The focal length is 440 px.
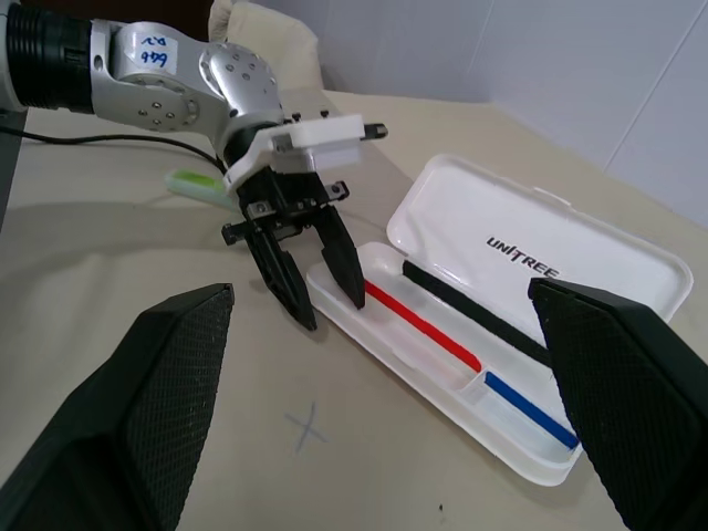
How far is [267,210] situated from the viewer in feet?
0.917

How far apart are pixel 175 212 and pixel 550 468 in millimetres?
326

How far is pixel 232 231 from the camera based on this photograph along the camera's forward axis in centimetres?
29.4

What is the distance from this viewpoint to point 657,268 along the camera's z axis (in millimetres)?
272

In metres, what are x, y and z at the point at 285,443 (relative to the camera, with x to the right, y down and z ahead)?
(-0.032, 0.092, 0.224)

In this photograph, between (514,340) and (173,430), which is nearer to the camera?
(173,430)

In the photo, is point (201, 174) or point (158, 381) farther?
point (201, 174)

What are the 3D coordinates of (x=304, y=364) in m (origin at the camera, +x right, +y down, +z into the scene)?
(-0.026, 0.060, 0.265)

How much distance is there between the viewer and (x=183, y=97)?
274mm

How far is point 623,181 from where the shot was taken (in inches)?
26.95

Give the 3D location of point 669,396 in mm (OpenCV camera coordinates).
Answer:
(45, 18, 60)

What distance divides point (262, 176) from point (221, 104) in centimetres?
5.5

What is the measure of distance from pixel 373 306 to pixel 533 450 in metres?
0.131

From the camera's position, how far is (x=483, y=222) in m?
0.331

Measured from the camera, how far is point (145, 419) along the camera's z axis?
0.060 m

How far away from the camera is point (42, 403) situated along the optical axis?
0.713 ft

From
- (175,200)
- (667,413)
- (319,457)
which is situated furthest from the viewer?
(175,200)

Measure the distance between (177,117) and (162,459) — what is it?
26.9cm

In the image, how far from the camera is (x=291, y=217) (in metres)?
0.290

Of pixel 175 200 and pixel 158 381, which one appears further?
pixel 175 200

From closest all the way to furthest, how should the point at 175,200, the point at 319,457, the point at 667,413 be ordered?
the point at 667,413 < the point at 319,457 < the point at 175,200

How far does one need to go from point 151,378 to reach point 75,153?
43.8 cm

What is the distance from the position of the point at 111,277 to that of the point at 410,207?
22.7 cm
